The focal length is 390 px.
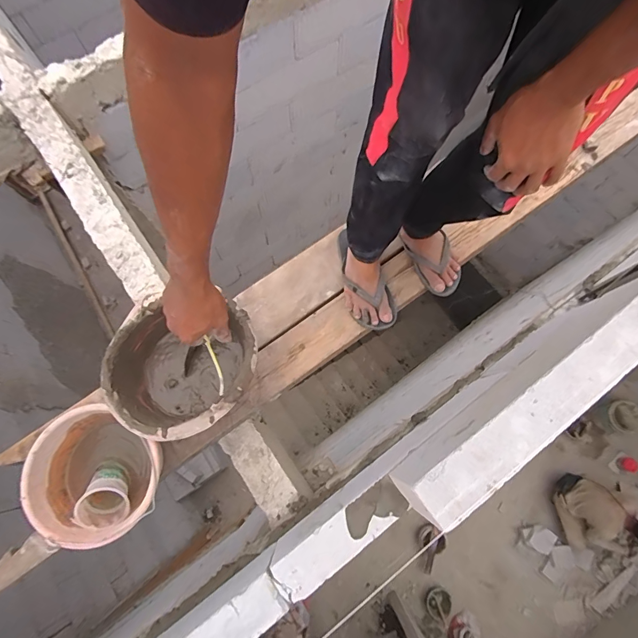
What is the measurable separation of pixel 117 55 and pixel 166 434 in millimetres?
1391

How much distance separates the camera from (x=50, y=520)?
29.68 inches

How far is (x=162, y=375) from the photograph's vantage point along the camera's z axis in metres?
0.859

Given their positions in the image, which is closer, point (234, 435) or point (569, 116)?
point (569, 116)

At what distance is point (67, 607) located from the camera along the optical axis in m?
2.033

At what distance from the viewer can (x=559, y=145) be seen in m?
0.494

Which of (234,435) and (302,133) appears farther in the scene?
(302,133)

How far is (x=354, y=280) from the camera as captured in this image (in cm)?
95.8

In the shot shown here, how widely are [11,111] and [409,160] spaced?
4.615 feet

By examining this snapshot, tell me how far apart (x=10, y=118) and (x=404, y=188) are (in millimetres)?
1401

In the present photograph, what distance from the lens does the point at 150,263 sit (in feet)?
3.706

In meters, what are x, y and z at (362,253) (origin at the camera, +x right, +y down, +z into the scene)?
(0.100, -0.152, 0.894)

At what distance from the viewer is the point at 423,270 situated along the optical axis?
98.5cm

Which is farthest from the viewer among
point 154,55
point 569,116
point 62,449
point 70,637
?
point 70,637

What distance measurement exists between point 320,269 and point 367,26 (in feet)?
5.453

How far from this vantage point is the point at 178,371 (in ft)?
2.805

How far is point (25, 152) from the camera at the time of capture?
1.406 metres

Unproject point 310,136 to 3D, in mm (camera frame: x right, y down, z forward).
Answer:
(-52, -1110, 2352)

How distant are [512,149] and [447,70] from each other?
13.1cm

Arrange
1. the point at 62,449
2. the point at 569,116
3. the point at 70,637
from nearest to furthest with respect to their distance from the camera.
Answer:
the point at 569,116 < the point at 62,449 < the point at 70,637

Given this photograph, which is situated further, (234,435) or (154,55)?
(234,435)

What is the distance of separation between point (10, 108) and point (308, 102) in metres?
1.391

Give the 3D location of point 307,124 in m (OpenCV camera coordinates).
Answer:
(-0.069, -1.140, 2.271)
